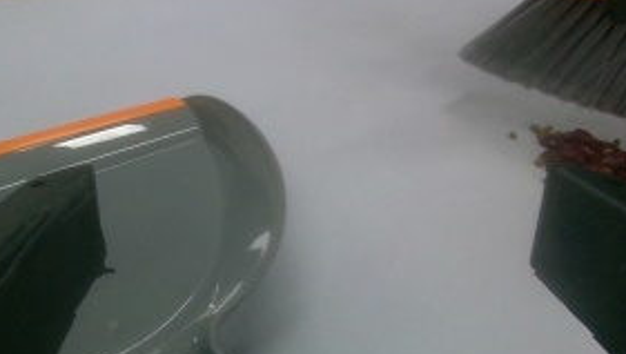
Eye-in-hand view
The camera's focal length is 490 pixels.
Operator: Depth of the spot at pixel (457, 59) from the viewer?
[a] 24 cm
[b] 37 cm
[c] 16 cm
[d] 57 cm
Robot: [b] 37 cm
Operator: How far apart are the spot at pixel (611, 308) and the spot at pixel (18, 92) in real space, point to point?
[a] 28 cm
[b] 56 cm
[c] 14 cm
[d] 7 cm
Robot: [a] 28 cm
Operator: Where along the depth axis is the spot at pixel (18, 92), counting from the camera?
[a] 25 cm
[b] 108 cm
[c] 52 cm
Robot: [a] 25 cm
Operator: Where along the depth axis is the spot at pixel (315, 3), counting from the camera?
[a] 41 cm
[b] 22 cm
Robot: [a] 41 cm
